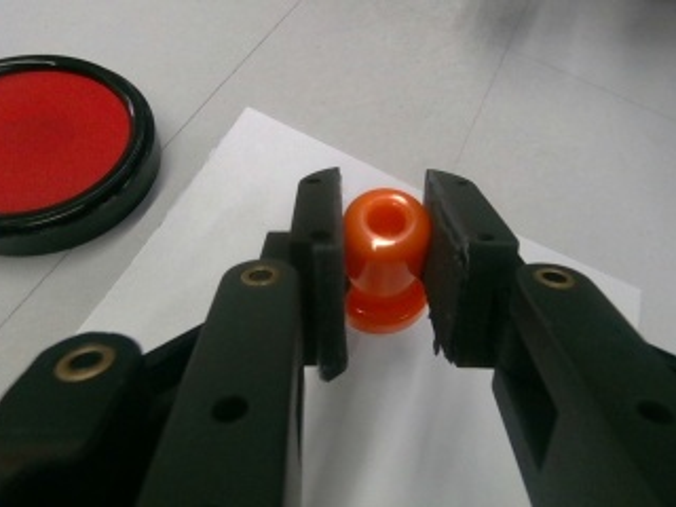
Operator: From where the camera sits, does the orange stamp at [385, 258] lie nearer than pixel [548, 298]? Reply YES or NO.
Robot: NO.
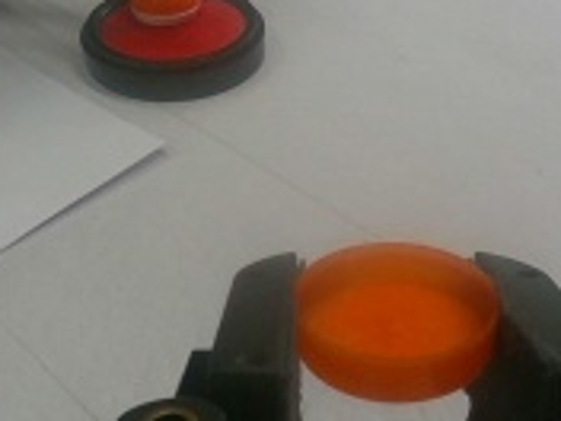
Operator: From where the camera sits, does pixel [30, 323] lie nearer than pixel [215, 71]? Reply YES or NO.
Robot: YES.
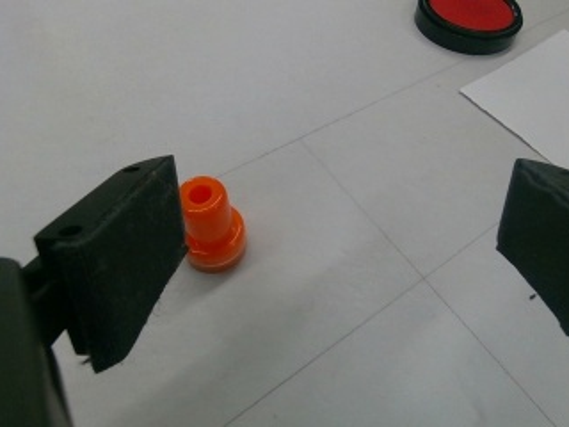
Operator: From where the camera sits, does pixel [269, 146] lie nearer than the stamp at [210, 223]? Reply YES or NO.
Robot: NO.
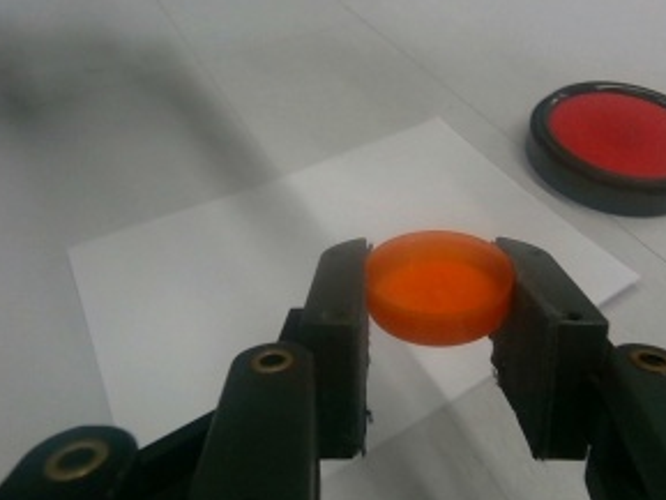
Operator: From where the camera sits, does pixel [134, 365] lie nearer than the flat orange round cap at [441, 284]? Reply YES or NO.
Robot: NO.
